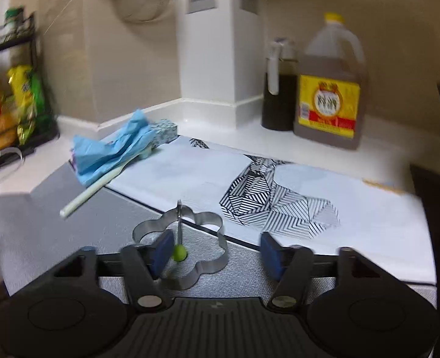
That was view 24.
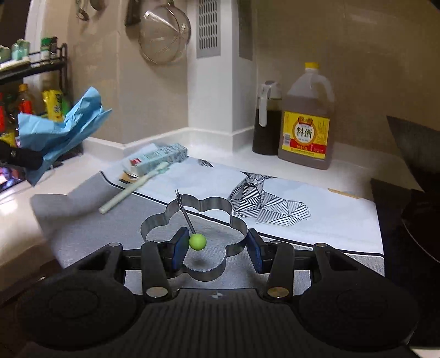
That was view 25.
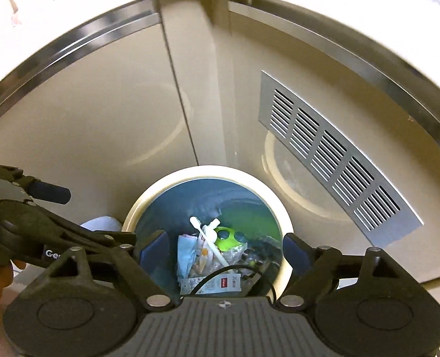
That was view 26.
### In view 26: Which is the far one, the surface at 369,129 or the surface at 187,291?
the surface at 187,291

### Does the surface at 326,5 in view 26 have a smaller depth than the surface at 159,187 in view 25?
yes

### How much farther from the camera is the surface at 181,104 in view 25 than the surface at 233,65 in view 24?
13.4 cm

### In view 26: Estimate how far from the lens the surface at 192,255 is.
around 50.0 cm

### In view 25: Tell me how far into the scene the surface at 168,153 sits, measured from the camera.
around 44.2 cm

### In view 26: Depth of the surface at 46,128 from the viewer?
around 22.9 cm

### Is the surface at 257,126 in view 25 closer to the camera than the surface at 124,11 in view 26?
no

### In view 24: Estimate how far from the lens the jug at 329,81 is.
around 34.8 cm

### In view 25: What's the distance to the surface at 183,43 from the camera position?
around 42.8 cm

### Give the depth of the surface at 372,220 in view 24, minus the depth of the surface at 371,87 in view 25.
-20.6 cm

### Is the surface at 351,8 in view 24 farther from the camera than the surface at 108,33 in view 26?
yes

